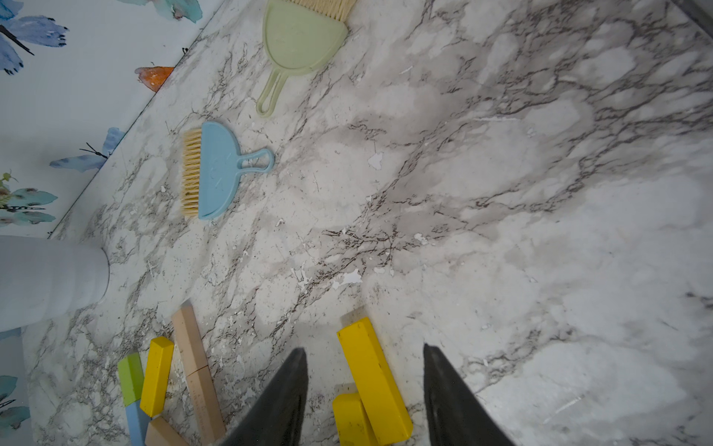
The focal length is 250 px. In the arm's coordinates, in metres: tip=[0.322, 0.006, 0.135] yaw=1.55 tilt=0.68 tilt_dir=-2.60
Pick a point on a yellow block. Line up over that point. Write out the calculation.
Yellow block: pixel (382, 400)
Where the gripper would land: (421, 299)
Error right in the image ≈ -0.031 m
Error up in the image ≈ -0.078 m
Image right, in the arm's axes = (cos(yaw), sin(yaw)) = (cos(1.55), sin(1.55)) = (0.021, 1.000)
Image up, in the arm's axes = (-sin(yaw), cos(yaw)) = (-1.000, 0.021)
Move = error right × image right + error up × image up = -0.031 × (0.021, 1.000) + (-0.078) × (-1.000, 0.021) = (0.077, -0.033) m
New position = tip + move = (0.322, 0.006) + (0.077, -0.033) = (0.399, -0.027) m
Length of the move = √(0.077² + (-0.033)²) = 0.084 m
Lined up before the move (within 0.02 m)? 0.084 ≥ 0.02, so no
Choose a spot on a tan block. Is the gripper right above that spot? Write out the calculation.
Tan block: pixel (157, 429)
Where the gripper would land: (421, 299)
Error right in the image ≈ -0.347 m
Error up in the image ≈ -0.184 m
Image right, in the arm's axes = (cos(yaw), sin(yaw)) = (cos(1.55), sin(1.55)) = (0.021, 1.000)
Image up, in the arm's axes = (-sin(yaw), cos(yaw)) = (-1.000, 0.021)
Move = error right × image right + error up × image up = -0.347 × (0.021, 1.000) + (-0.184) × (-1.000, 0.021) = (0.177, -0.351) m
New position = tip + move = (0.322, 0.006) + (0.177, -0.351) = (0.499, -0.345) m
Length of the move = √(0.177² + (-0.351)²) = 0.393 m
Lined up (within 0.02 m)? 0.393 ≥ 0.02, so no
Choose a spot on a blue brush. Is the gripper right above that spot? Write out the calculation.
Blue brush: pixel (214, 160)
Where the gripper would land: (421, 299)
Error right in the image ≈ -0.261 m
Error up in the image ≈ 0.146 m
Image right, in the arm's axes = (cos(yaw), sin(yaw)) = (cos(1.55), sin(1.55)) = (0.021, 1.000)
Image up, in the arm's axes = (-sin(yaw), cos(yaw)) = (-1.000, 0.021)
Move = error right × image right + error up × image up = -0.261 × (0.021, 1.000) + 0.146 × (-1.000, 0.021) = (-0.151, -0.258) m
New position = tip + move = (0.322, 0.006) + (-0.151, -0.258) = (0.171, -0.252) m
Length of the move = √((-0.151)² + (-0.258)²) = 0.299 m
Lined up (within 0.02 m)? 0.299 ≥ 0.02, so no
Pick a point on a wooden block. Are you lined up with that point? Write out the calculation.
Wooden block: pixel (186, 333)
Where the gripper would land: (421, 299)
Error right in the image ≈ -0.291 m
Error up in the image ≈ -0.061 m
Image right, in the arm's axes = (cos(yaw), sin(yaw)) = (cos(1.55), sin(1.55)) = (0.021, 1.000)
Image up, in the arm's axes = (-sin(yaw), cos(yaw)) = (-1.000, 0.021)
Move = error right × image right + error up × image up = -0.291 × (0.021, 1.000) + (-0.061) × (-1.000, 0.021) = (0.055, -0.292) m
New position = tip + move = (0.322, 0.006) + (0.055, -0.292) = (0.377, -0.286) m
Length of the move = √(0.055² + (-0.292)²) = 0.297 m
Lined up (within 0.02 m)? 0.297 ≥ 0.02, so no
